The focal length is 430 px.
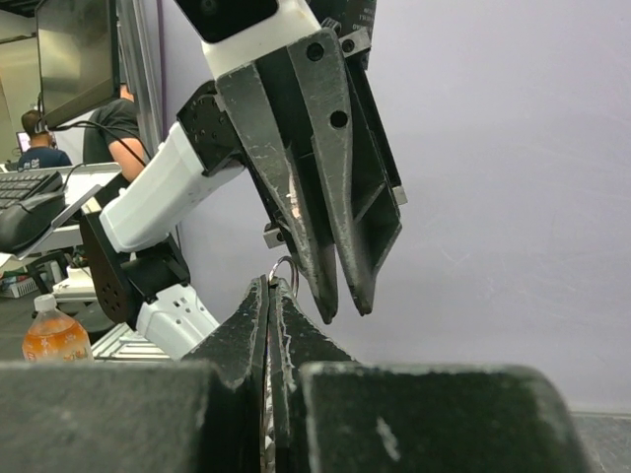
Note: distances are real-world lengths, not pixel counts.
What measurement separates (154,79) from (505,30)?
19.59 inches

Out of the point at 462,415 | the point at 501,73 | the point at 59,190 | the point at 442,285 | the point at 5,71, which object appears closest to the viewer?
the point at 462,415

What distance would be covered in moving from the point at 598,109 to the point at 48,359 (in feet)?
2.80

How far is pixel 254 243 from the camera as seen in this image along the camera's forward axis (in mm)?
694

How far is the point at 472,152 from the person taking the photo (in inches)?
24.38

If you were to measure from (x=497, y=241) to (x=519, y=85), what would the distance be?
0.709ft

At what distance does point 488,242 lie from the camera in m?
0.65

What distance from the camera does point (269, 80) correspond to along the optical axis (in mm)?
192

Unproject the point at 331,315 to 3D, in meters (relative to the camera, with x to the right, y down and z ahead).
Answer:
(0.006, 0.028, 0.154)

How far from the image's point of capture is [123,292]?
0.42 meters

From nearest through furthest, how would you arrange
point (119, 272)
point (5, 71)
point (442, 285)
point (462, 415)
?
1. point (462, 415)
2. point (119, 272)
3. point (442, 285)
4. point (5, 71)

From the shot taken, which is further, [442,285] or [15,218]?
[442,285]

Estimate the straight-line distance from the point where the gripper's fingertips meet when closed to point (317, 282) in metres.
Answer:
0.02

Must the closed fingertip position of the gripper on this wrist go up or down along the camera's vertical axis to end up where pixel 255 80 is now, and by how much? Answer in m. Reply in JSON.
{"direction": "up", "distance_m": 0.086}

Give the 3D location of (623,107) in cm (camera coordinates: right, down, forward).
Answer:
(39.2, -16.5, 58.3)

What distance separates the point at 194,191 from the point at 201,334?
0.16m

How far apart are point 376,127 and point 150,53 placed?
550mm

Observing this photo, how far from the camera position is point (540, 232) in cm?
63.6

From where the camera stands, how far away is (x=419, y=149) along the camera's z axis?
0.63m

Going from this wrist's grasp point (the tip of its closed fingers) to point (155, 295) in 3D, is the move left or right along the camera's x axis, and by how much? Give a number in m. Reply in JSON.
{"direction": "left", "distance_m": 0.155}

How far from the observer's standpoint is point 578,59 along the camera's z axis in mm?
575

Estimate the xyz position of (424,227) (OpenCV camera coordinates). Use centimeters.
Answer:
(16.1, -1.4, 65.5)

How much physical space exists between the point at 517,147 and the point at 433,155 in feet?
0.36

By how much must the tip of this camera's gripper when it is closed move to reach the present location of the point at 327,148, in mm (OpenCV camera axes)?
(21, -54, 30)

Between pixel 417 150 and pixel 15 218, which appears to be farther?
pixel 417 150

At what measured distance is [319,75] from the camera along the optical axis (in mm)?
183

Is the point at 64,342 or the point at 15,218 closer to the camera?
the point at 15,218
